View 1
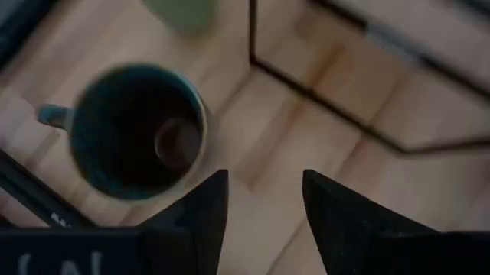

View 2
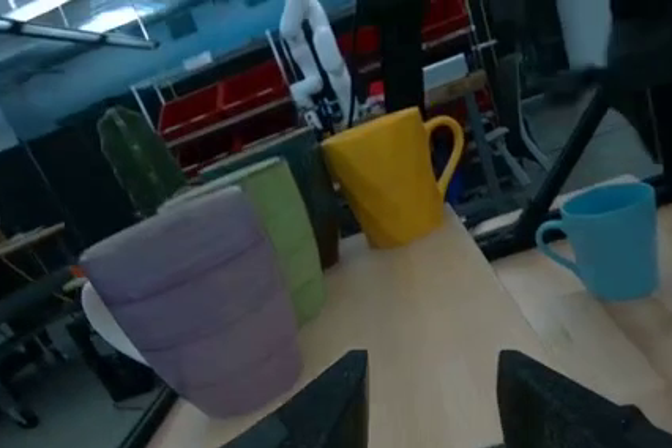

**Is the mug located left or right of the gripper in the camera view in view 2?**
right

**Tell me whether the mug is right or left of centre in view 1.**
left

